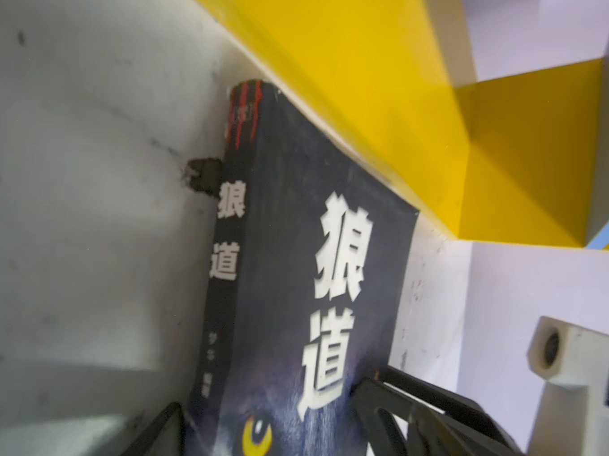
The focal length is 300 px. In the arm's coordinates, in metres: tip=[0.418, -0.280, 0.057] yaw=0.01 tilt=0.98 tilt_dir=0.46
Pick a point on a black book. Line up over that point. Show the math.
Black book: at (313, 226)
Where the gripper would land: (258, 405)
Gap right in the picture ≈ 0.027 m
Gap up in the picture ≈ 0.057 m
Picture right, in the arm's axes = (cos(yaw), sin(yaw)) = (cos(0.01), sin(0.01)) = (1.000, 0.010)
Picture up, in the arm's axes = (-sin(yaw), cos(yaw)) = (-0.010, 1.000)
Move = gap right × picture right + gap up × picture up = 0.027 × (1.000, 0.010) + 0.057 × (-0.010, 1.000) = (0.026, 0.057) m
Target = tip + move = (0.418, -0.280) + (0.026, 0.057) = (0.444, -0.223) m
Distance to move = √(0.026² + 0.057²) = 0.063 m
Already lined up (within 0.02 m)? 0.063 ≥ 0.02, so no
